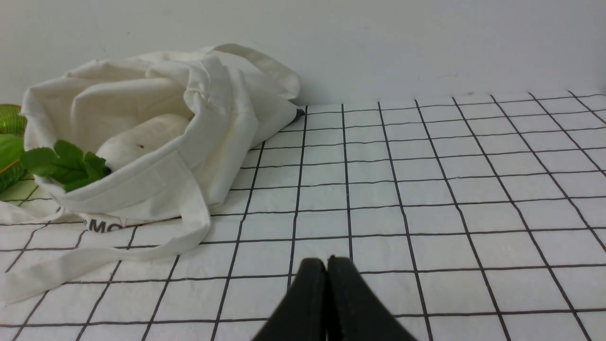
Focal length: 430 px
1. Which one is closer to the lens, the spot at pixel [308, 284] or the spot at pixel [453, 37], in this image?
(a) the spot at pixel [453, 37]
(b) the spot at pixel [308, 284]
(b) the spot at pixel [308, 284]
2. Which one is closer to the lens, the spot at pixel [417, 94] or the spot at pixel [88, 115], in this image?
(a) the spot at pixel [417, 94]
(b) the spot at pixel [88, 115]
(b) the spot at pixel [88, 115]
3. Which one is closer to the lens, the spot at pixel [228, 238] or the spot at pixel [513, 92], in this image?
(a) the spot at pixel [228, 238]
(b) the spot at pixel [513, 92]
(a) the spot at pixel [228, 238]
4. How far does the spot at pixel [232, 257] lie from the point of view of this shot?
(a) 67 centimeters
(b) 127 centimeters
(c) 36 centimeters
(c) 36 centimeters
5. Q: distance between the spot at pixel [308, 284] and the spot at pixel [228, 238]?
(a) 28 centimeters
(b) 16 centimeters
(a) 28 centimeters
